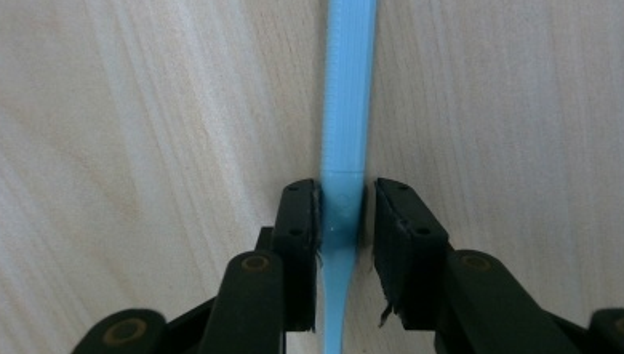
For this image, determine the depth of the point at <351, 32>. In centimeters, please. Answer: 9.5 cm.
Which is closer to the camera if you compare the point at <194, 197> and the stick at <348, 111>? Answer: The stick at <348, 111>.
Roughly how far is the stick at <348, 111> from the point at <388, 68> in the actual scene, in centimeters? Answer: 2.6 cm.
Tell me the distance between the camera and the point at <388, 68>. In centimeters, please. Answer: 10.2 cm.
